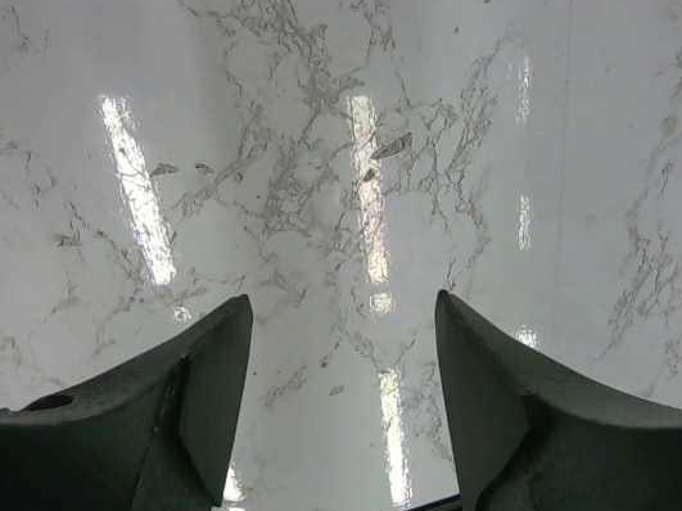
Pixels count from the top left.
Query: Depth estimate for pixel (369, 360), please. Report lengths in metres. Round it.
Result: Roughly 0.34 metres.
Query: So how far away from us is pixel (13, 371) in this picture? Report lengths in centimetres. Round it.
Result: Roughly 28 centimetres.
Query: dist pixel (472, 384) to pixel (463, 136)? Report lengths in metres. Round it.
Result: Roughly 0.22 metres.
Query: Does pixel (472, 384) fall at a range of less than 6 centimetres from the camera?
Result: No.
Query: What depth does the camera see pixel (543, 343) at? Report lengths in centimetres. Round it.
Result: Roughly 38 centimetres.
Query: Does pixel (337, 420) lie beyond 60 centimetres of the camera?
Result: No.
